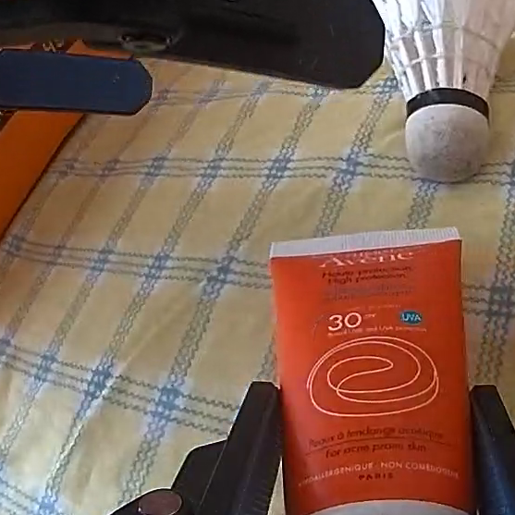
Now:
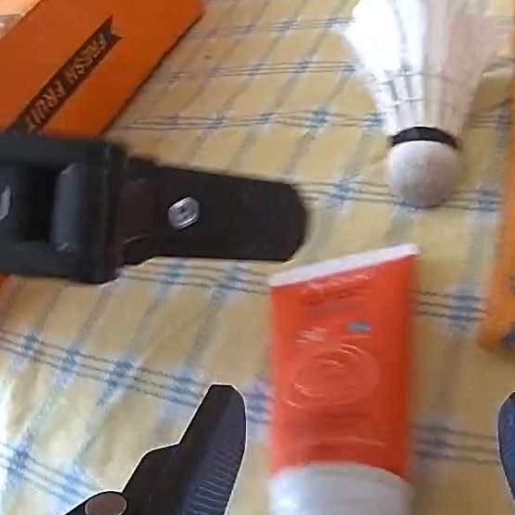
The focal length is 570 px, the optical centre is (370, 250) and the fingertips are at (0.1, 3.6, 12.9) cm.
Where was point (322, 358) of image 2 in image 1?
[359, 351]
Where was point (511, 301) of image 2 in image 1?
out of view
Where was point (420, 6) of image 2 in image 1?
out of view
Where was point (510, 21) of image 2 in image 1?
out of view
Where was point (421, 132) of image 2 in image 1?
[443, 94]
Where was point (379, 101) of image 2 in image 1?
[394, 61]
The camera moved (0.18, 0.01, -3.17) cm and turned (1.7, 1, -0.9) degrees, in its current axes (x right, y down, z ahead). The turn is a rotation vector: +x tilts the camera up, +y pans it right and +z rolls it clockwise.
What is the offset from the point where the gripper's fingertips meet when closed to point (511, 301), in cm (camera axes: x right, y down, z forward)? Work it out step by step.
Match in image 1: out of view, so can't triangulate
Depth ≈ 16.1 cm
Right of the camera = (x − centre x) × depth ÷ focal length = (511 − 370) × 16.1 ÷ 570 = 4.0 cm
Down from the camera = (y − centre y) × depth ÷ focal length = (301 − 250) × 16.1 ÷ 570 = 1.4 cm
From the fingertips = (right, down, depth) − fingertips = (4.0, 1.4, 16.1) − (0.1, 3.6, 12.9) = (3.9, -2.2, 3.2) cm
Between the fingers? no
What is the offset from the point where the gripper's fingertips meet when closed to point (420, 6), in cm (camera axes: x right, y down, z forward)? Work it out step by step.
Match in image 1: out of view, so can't triangulate
Depth ≈ 20.4 cm
Right of the camera ≈ 1.9 cm
Down from the camera ≈ -9.4 cm
From the fingertips = (right, down, depth) − fingertips = (1.9, -9.4, 20.4) − (0.1, 3.6, 12.9) = (1.8, -13.0, 7.5) cm
Between the fingers? no
